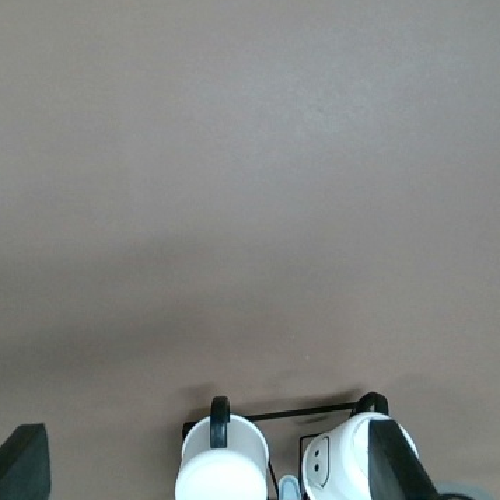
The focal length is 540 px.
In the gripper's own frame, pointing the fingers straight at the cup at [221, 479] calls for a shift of 9 millimeters to the left and 214 millimeters down.
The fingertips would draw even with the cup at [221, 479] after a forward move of 328 millimeters.
